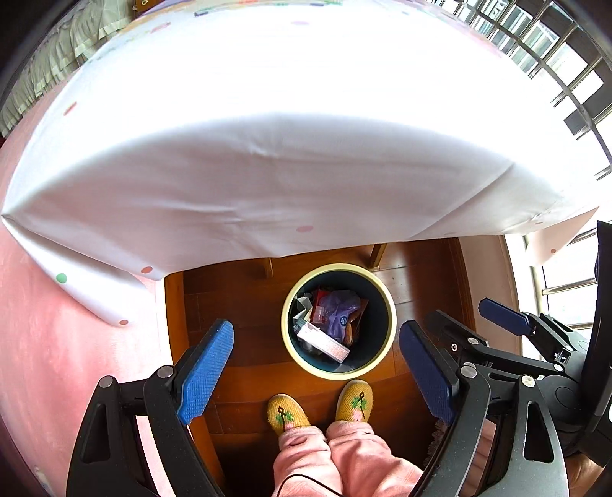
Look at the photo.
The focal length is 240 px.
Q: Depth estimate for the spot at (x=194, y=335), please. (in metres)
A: Estimated at 0.663 m.
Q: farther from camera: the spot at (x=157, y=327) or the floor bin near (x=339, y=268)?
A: the floor bin near (x=339, y=268)
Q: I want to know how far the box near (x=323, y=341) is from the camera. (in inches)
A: Estimated at 20.8 in.
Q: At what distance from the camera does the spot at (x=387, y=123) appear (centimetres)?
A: It's roughly 7.2 cm from the lens.
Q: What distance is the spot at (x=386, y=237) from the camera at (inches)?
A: The spot at (x=386, y=237) sits about 7.3 in away.
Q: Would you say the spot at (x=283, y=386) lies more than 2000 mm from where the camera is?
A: No
